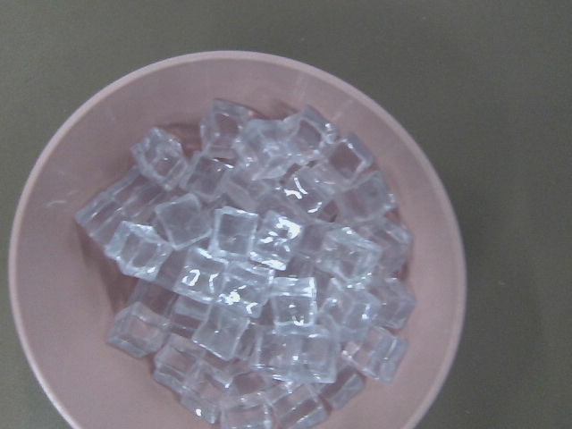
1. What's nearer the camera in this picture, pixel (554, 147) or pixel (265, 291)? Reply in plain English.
Should be pixel (265, 291).
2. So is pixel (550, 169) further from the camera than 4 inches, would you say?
yes
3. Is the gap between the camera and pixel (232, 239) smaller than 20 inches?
yes
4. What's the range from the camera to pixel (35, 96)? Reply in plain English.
Around 10.9 inches.
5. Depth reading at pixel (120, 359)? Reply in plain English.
That's 8.8 inches.
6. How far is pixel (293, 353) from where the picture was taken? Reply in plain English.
About 8.5 inches from the camera.
